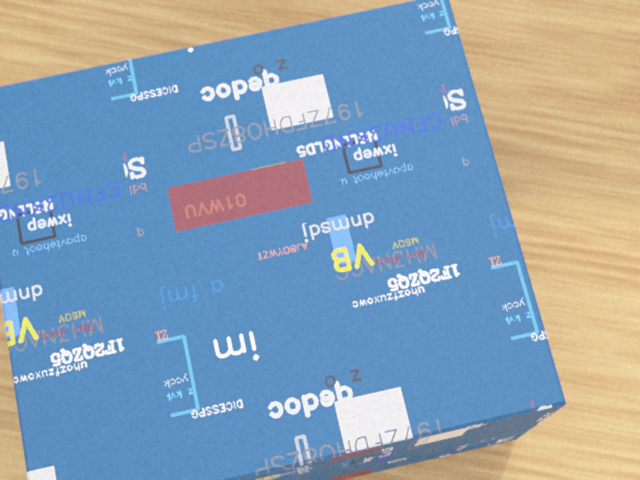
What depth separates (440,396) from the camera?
271 millimetres

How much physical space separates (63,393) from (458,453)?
13.0cm

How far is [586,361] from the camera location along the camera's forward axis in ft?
1.15

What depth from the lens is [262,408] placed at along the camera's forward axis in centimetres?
27.0

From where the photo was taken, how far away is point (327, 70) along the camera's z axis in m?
0.30

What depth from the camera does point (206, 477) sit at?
0.871 feet

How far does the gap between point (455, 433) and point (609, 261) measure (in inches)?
4.31

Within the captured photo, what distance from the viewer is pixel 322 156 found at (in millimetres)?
289

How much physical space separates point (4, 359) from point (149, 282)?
9.7 cm

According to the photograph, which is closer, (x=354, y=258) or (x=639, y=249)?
(x=354, y=258)

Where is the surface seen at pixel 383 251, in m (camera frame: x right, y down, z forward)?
(0.016, 0.003, 0.281)

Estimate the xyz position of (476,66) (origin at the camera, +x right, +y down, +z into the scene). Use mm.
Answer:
(53, -59, 380)

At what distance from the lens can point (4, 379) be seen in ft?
1.15

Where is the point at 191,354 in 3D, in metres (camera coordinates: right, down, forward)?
(-0.032, 0.028, 0.274)

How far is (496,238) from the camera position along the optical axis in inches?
11.10

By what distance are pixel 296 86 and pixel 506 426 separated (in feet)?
0.34

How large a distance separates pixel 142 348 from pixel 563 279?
0.15 metres

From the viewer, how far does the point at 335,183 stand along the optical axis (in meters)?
0.29

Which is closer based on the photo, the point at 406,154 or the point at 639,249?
the point at 406,154

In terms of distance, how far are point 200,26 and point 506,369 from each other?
17.7 cm
